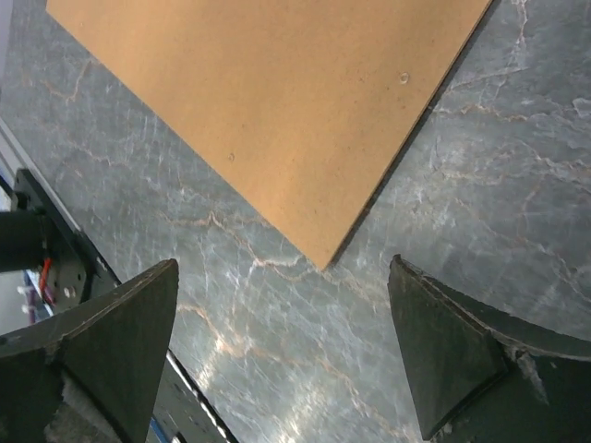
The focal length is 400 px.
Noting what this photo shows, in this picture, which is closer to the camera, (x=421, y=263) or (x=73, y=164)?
(x=421, y=263)

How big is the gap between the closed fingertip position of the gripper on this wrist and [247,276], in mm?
94

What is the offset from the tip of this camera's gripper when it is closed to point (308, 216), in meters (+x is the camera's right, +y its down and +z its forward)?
(0.012, -0.020, 0.057)

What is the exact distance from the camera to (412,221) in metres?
0.17

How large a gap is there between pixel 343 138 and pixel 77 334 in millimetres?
147

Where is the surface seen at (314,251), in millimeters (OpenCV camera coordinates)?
(10, 15, 205)

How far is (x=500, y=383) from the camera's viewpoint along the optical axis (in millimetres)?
72

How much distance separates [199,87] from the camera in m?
0.26

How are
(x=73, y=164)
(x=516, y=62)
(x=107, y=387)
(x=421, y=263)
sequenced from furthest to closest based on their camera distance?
(x=73, y=164) > (x=421, y=263) > (x=516, y=62) > (x=107, y=387)

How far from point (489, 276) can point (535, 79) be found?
0.243 ft

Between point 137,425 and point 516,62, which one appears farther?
point 516,62

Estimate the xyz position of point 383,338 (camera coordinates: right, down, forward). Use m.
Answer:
(0.041, 0.054, 0.185)

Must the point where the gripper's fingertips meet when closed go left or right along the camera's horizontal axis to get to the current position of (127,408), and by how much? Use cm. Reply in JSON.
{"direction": "left", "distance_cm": 3.8}

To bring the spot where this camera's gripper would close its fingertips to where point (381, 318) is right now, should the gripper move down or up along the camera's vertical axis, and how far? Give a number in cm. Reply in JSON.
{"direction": "down", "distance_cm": 2.8}

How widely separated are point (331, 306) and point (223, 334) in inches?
3.49

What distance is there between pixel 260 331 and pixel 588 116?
184mm

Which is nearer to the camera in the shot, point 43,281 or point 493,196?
point 493,196

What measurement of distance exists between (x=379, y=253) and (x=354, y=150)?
5.0cm

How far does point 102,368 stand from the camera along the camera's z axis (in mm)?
87

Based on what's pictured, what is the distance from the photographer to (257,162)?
0.753 ft

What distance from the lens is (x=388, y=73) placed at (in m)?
0.18

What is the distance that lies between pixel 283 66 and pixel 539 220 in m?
0.14

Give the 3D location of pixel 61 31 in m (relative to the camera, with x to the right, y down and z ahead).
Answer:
(-0.231, -0.187, 0.386)

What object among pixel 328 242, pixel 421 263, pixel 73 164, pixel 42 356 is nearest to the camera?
pixel 42 356

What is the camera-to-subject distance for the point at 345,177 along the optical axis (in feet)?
0.63

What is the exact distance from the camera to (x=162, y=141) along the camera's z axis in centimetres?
28.7

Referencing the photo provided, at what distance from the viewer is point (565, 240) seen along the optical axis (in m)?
0.14
